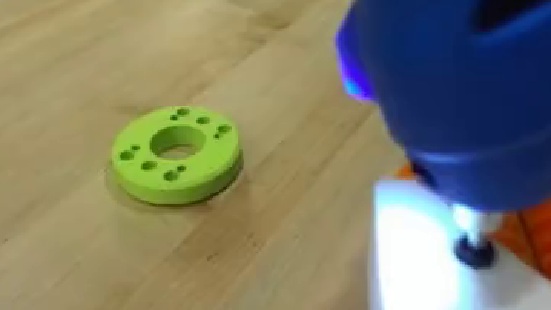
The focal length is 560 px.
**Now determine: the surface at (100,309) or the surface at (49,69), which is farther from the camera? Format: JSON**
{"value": "surface at (49,69)"}

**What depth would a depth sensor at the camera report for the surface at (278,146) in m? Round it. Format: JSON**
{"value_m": 0.44}

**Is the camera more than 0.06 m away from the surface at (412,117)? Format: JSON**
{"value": true}

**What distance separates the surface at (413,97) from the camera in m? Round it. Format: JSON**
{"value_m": 0.10}

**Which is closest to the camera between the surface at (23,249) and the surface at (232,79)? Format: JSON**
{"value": "surface at (23,249)"}

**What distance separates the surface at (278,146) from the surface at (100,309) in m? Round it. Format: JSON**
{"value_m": 0.17}

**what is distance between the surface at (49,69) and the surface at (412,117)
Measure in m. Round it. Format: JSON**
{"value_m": 0.48}

